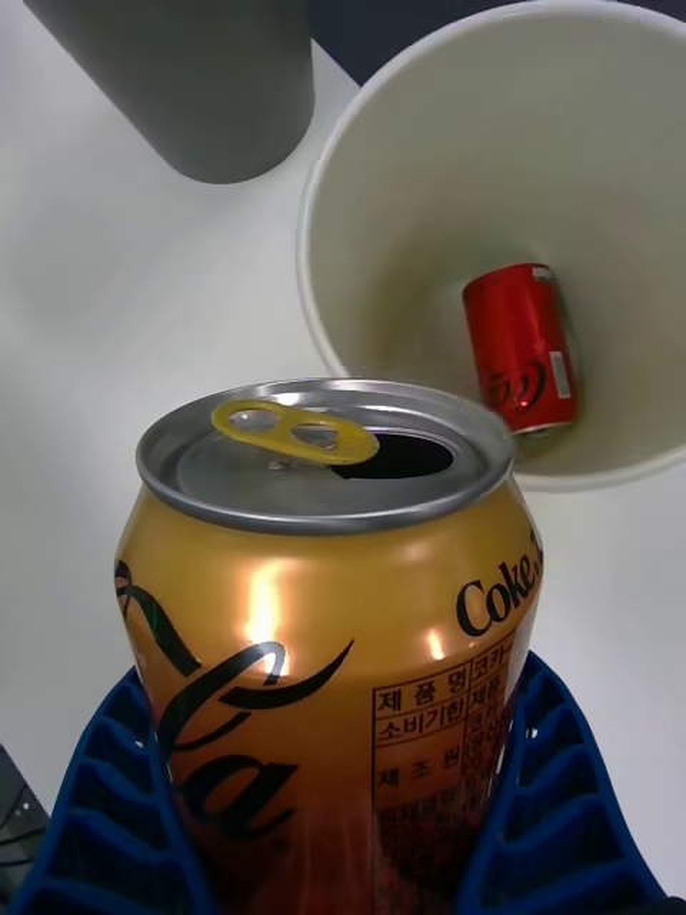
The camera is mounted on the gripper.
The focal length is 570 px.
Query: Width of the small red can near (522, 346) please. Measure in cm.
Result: 6.3 cm
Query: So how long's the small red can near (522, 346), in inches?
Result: 4.6 in
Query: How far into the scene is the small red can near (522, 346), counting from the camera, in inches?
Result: 15.5 in
